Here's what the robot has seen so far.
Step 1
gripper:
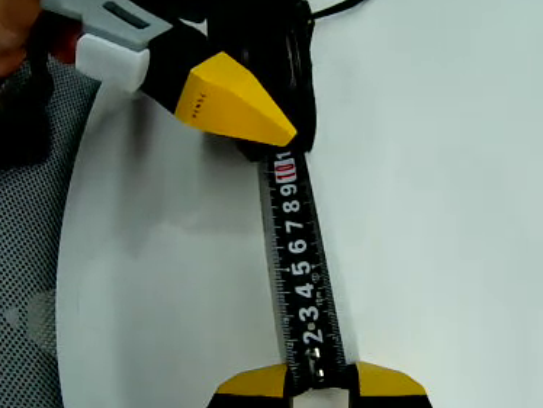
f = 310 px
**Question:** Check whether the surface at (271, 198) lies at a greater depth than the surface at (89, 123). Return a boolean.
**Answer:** false

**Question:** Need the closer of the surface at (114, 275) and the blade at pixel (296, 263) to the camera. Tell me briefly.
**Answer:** The blade at pixel (296, 263).

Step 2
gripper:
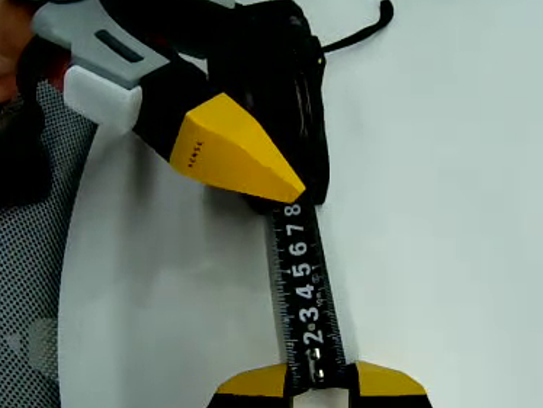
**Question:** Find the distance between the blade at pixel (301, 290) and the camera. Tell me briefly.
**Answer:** It's roughly 4.6 inches from the lens.

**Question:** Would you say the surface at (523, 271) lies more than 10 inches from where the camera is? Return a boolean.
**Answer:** false

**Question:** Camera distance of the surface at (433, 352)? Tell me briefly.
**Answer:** Roughly 4.6 inches from the viewpoint.

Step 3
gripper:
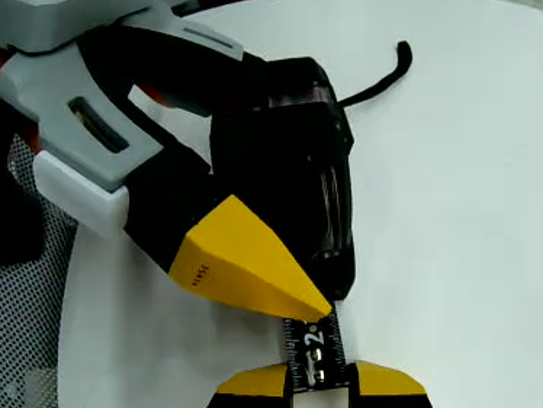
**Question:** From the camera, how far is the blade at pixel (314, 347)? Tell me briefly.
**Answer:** 4.2 inches or so.

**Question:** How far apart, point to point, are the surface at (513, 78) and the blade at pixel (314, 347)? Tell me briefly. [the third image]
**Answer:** It comes to 11.5 inches.

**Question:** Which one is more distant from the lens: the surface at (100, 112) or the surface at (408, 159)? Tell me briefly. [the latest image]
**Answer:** The surface at (408, 159) is more distant.

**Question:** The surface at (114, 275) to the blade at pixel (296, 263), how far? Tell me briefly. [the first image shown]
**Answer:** About 4.7 inches apart.

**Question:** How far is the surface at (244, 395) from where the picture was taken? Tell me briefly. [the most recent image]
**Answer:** It's about 3.1 inches away.

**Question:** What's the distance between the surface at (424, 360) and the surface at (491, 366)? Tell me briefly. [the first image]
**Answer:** The distance is about 1.5 inches.

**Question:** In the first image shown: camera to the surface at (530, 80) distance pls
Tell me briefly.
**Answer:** Approximately 6.3 inches.

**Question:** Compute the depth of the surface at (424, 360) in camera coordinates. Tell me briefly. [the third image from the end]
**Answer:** 4.6 inches, roughly.

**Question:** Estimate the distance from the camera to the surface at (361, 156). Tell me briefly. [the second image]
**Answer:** 6.8 inches.

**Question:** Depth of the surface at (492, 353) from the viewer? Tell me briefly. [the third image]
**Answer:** Maybe 4.2 inches.

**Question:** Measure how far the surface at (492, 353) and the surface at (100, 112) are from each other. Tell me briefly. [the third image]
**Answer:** 7.5 inches

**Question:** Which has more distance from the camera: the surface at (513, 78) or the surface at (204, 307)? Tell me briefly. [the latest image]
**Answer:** The surface at (513, 78) is farther.

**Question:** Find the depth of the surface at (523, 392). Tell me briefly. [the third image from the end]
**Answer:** It's about 3.7 inches away.

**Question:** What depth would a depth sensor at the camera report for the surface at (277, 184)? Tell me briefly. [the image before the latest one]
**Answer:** 5.0 inches from the camera.

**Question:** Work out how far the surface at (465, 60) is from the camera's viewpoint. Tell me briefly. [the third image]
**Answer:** Approximately 9.1 inches.

